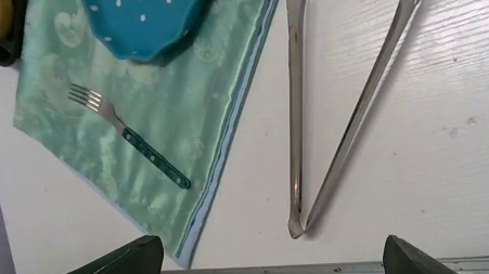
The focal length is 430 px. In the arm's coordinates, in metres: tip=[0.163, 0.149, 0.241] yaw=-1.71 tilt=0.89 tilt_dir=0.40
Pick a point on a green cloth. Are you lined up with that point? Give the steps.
Green cloth: pixel (182, 100)
Going straight down, the gripper lands at: (435, 184)
Offset right in the image ≈ -0.269 m
Offset up in the image ≈ 0.075 m
Image right, in the arm's axes = (cos(yaw), sin(yaw)) = (cos(-1.71), sin(-1.71)) = (-0.139, -0.990)
Image up, in the arm's axes = (-sin(yaw), cos(yaw)) = (0.990, -0.139)
Move = offset right * image right + offset up * image up = -0.269 * (-0.139, -0.990) + 0.075 * (0.990, -0.139) = (0.112, 0.256) m
New position = tip + move = (0.163, 0.149) + (0.112, 0.256) = (0.275, 0.405) m
Length of the move = sqrt(0.112^2 + 0.256^2) = 0.279 m
Lined up (within 0.02 m)? 0.279 >= 0.02, so no
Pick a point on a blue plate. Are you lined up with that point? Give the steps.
Blue plate: pixel (141, 13)
Going straight down, the gripper lands at: (435, 184)
Offset right in the image ≈ -0.320 m
Offset up in the image ≈ 0.170 m
Image right, in the arm's axes = (cos(yaw), sin(yaw)) = (cos(-1.71), sin(-1.71)) = (-0.139, -0.990)
Image up, in the arm's axes = (-sin(yaw), cos(yaw)) = (0.990, -0.139)
Move = offset right * image right + offset up * image up = -0.320 * (-0.139, -0.990) + 0.170 * (0.990, -0.139) = (0.213, 0.293) m
New position = tip + move = (0.163, 0.149) + (0.213, 0.293) = (0.376, 0.442) m
Length of the move = sqrt(0.213^2 + 0.293^2) = 0.362 m
Lined up (within 0.02 m)? 0.362 >= 0.02, so no
